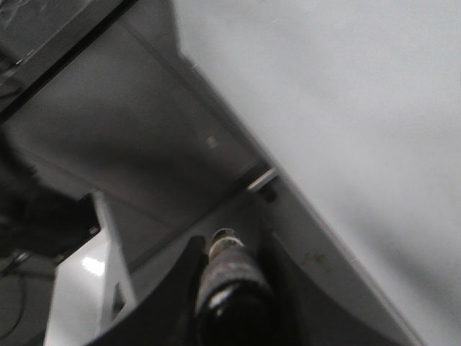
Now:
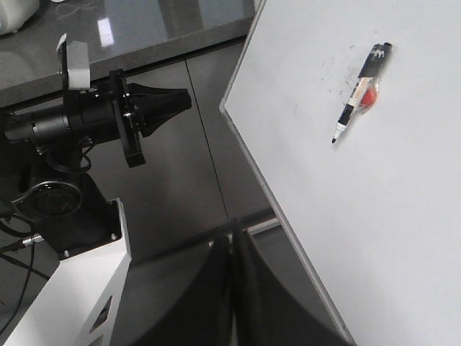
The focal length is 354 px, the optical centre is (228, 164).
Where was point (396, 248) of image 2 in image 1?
[367, 156]
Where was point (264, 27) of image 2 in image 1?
out of view
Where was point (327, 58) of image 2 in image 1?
out of view
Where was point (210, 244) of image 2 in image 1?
[251, 186]
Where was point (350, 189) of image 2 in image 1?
[307, 98]
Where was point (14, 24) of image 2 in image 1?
out of view
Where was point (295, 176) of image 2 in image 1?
[260, 101]
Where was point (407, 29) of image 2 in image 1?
out of view
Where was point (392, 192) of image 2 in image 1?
[344, 85]
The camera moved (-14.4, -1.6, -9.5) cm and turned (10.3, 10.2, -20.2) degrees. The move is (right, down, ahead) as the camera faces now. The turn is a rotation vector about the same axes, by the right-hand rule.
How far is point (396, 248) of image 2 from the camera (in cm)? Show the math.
Match in image 1: (367, 156)
Lens distortion: small
Without the rotation = (367, 156) rotated by (-10.3, -10.2, 20.2) degrees = (285, 254)
Parallax in x = 285 − 396 = -111 px
Pixels from centre = 285 − 228 = 57 px
Depth = (focal length × move right − pixels from centre × move ahead) / parallax = (354 × (-14.4) − 57 × (-9.5)) / (-111) = (-5097.6 − (-541.5)) / (-111) = -4556.1 / (-111) = 41.0 cm
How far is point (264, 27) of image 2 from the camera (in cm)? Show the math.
Match in image 1: out of view, so can't triangulate
Depth by eye ≈ 72.3 cm
